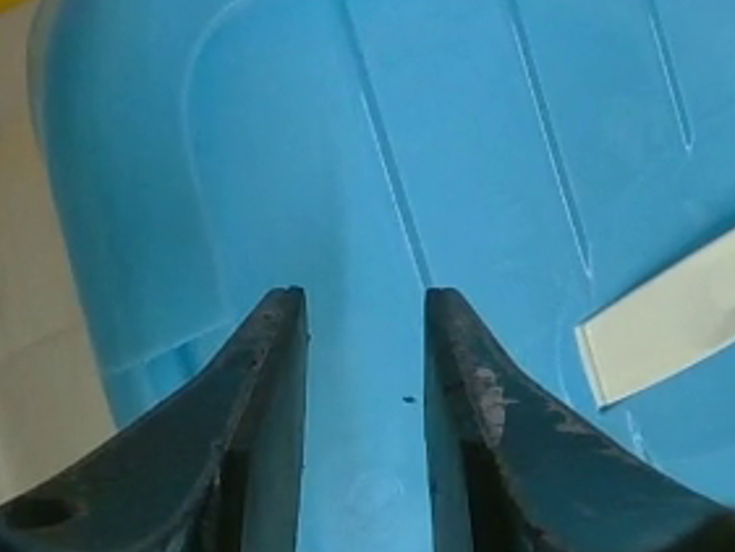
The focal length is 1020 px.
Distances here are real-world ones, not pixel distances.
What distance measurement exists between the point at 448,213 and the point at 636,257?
54mm

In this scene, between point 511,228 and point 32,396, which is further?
point 32,396

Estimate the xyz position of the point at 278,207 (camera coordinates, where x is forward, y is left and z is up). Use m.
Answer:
(0.176, 0.015, 0.012)

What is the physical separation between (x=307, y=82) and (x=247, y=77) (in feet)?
0.04

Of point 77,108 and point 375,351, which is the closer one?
point 77,108

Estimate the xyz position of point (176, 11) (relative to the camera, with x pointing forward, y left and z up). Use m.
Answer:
(0.156, 0.030, 0.041)

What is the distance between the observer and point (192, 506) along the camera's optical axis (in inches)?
3.04

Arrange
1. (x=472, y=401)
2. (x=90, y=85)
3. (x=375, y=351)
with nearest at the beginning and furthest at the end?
1. (x=472, y=401)
2. (x=90, y=85)
3. (x=375, y=351)

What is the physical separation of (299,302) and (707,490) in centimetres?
14.6

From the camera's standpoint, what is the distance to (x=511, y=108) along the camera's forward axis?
0.21 metres

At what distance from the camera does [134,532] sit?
7.0 cm

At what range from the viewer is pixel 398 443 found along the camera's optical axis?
194 millimetres

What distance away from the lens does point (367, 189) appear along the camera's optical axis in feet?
0.62

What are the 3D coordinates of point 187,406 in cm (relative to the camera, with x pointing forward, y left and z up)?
(10.1, 1.7, -1.2)

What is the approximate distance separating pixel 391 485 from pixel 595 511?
0.12 meters

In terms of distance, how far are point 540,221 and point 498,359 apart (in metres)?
0.10

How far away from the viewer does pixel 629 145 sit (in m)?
0.23

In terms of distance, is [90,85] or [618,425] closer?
[90,85]

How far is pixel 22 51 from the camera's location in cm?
33.4

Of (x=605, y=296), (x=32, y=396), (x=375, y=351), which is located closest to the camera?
(x=375, y=351)

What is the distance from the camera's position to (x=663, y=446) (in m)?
0.24

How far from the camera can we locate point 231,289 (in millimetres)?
166

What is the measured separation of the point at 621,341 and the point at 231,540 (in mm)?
167
